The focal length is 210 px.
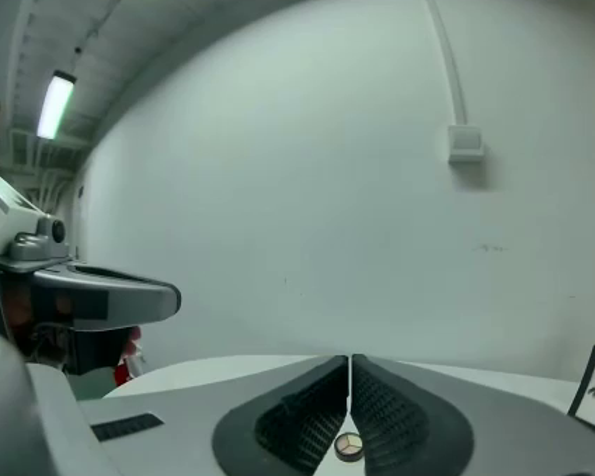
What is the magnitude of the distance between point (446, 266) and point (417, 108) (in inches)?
17.92

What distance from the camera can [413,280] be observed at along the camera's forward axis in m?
0.491

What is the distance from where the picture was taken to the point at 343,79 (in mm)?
607

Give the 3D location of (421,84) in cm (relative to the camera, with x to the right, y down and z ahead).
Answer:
(33.9, -46.8, 48.7)

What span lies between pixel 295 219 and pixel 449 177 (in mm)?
462

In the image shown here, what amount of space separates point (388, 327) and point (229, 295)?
57.9cm

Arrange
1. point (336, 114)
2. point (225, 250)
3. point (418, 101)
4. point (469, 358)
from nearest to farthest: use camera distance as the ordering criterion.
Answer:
point (469, 358), point (418, 101), point (336, 114), point (225, 250)

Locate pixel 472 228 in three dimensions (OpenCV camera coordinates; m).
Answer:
(0.434, -0.032, 0.420)

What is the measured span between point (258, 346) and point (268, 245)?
36.7 cm

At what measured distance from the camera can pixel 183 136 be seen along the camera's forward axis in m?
1.001

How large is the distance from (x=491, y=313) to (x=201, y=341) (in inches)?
43.24

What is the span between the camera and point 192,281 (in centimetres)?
91.2

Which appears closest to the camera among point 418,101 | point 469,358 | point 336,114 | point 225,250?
point 469,358

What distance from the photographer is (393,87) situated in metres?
0.528

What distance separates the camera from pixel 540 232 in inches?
12.68

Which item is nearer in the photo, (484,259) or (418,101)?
(484,259)

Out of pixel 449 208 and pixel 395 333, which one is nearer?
pixel 449 208

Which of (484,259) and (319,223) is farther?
(319,223)

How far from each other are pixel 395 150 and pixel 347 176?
0.153 metres

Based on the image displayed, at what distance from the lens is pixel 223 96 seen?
0.873 m

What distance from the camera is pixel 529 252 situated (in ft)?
1.108

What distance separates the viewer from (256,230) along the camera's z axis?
74.1cm

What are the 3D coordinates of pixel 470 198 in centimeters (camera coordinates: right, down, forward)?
(43.3, -11.0, 42.4)
